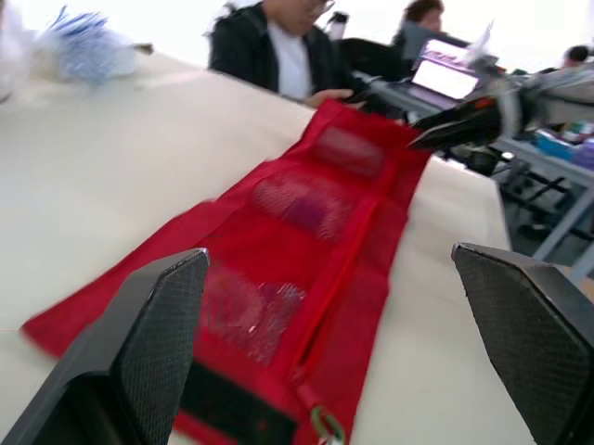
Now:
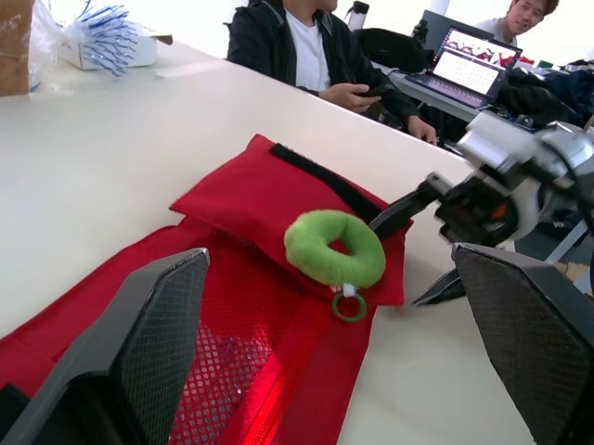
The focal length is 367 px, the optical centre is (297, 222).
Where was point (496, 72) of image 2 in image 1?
[474, 80]
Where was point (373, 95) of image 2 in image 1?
[356, 100]
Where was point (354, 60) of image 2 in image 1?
[336, 69]
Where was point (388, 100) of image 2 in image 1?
[371, 105]
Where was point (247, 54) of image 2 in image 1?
[228, 63]
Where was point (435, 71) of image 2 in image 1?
[415, 80]
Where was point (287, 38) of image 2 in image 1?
[268, 48]
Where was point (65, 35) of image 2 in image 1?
[37, 44]
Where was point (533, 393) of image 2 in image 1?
on the gripper
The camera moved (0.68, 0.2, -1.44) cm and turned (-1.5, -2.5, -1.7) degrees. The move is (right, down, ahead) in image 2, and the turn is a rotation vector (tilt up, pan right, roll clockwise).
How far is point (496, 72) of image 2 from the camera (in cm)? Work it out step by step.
In image 1: (474, 80)
Lens distortion: small
With the camera's turn undone = (474, 80) rotated by (1.5, 2.5, 1.7) degrees = (501, 71)
Disparity in x = 501 - 496 = 5 px, too small to triangulate
Depth by eye ≈ 140.5 cm
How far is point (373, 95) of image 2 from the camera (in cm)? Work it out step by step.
In image 1: (356, 100)
Lens distortion: small
With the camera's turn undone = (356, 100) rotated by (1.5, 2.5, 1.7) degrees = (377, 90)
Disparity in y = 90 - 95 = -5 px, too small to triangulate
Depth by eye ≈ 105.9 cm
